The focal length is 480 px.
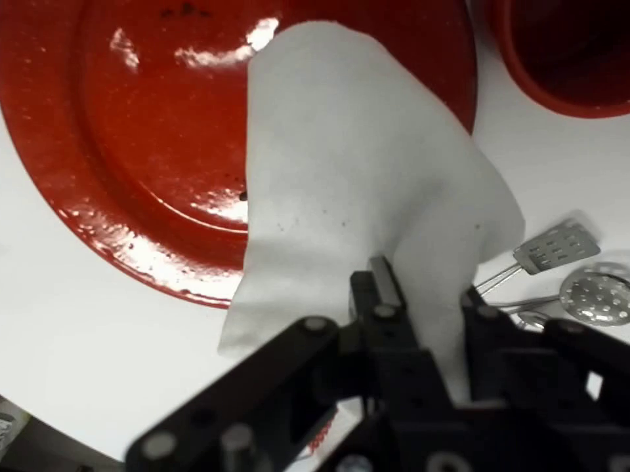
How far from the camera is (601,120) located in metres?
0.283

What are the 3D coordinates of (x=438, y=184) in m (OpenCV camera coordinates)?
(0.039, -0.016, 0.154)

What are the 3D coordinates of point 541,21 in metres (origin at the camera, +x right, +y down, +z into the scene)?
(0.117, -0.111, 0.249)

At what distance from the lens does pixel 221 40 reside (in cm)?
26.2

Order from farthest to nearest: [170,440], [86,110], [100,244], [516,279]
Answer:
1. [516,279]
2. [100,244]
3. [86,110]
4. [170,440]

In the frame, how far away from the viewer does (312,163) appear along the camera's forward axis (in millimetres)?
171

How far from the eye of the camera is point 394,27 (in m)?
0.244

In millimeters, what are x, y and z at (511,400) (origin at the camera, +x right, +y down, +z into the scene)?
(40, 34, 98)

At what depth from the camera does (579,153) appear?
293 millimetres

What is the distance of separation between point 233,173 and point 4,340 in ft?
0.872

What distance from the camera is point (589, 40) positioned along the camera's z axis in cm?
25.1

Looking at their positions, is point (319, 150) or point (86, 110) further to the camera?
point (86, 110)

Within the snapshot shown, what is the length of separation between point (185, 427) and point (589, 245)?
0.308m

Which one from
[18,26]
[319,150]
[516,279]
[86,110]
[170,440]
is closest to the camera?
[170,440]

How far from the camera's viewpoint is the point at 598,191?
305mm

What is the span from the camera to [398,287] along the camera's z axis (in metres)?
0.145

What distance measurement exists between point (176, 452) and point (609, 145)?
30.3cm

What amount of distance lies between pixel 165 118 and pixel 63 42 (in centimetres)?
6.4

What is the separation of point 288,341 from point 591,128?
0.258 m

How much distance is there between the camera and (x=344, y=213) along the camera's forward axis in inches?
6.60

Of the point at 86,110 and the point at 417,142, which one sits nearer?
the point at 417,142

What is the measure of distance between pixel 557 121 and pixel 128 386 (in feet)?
1.298

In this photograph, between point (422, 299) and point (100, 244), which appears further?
point (100, 244)
